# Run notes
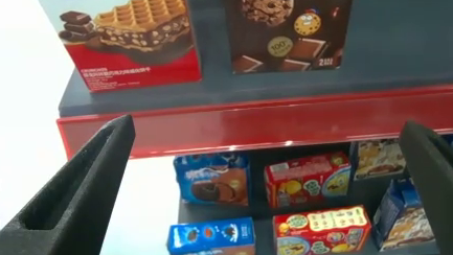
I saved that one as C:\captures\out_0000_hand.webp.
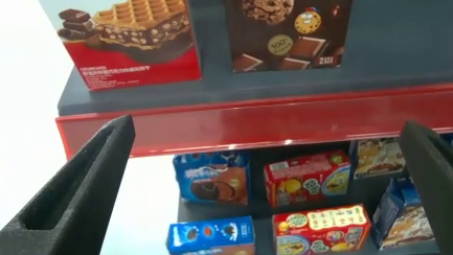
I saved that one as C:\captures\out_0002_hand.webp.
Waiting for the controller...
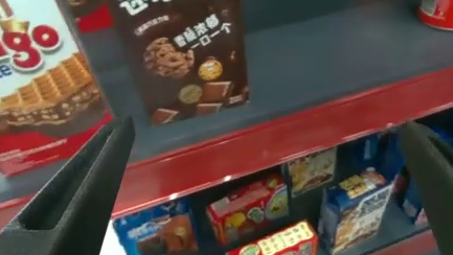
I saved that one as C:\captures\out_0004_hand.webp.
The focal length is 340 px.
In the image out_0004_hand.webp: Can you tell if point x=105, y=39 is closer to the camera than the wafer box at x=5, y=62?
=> No.
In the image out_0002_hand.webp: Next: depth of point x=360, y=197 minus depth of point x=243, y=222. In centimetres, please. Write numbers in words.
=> Ten centimetres.
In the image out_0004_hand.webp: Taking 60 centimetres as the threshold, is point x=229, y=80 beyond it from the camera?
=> No.
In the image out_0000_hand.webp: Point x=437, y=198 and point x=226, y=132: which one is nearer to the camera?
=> Point x=437, y=198.
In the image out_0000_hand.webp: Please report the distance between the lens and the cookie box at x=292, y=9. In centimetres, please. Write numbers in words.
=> Twenty-four centimetres.
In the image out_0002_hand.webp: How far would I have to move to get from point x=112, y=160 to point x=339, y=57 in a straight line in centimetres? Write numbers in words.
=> Twenty-two centimetres.
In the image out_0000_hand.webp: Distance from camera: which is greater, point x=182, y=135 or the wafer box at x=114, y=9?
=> Point x=182, y=135.
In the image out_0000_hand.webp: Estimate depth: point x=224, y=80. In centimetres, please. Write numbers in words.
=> Twenty-nine centimetres.
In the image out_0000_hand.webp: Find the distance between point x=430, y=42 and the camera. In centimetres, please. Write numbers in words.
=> Thirty centimetres.
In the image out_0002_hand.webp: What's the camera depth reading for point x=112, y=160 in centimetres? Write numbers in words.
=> Eleven centimetres.
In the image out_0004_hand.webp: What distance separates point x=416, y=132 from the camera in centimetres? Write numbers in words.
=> Eleven centimetres.
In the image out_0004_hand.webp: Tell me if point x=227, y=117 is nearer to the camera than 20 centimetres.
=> No.
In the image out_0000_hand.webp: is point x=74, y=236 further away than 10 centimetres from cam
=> No.
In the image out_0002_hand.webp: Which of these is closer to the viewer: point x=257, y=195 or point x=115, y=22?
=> Point x=115, y=22.
